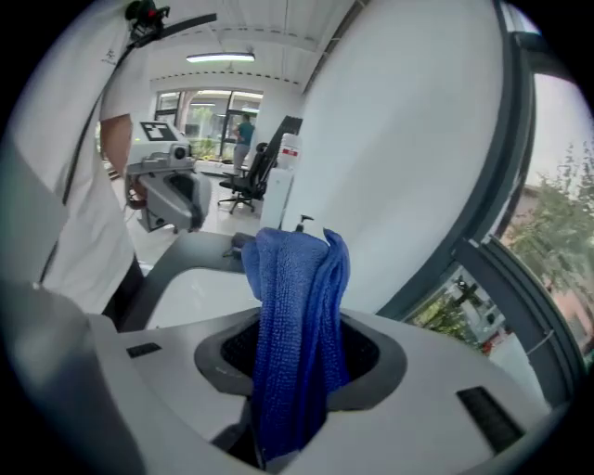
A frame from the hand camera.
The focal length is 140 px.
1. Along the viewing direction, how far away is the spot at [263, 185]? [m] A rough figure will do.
2.15 m.
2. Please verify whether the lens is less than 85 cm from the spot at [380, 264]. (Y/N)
Y.
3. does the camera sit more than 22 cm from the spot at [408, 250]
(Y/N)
Y.
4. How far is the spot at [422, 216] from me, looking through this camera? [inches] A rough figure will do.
11 in.
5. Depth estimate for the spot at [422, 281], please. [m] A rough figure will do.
0.37 m.
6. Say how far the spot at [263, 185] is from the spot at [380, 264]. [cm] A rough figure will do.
217 cm.
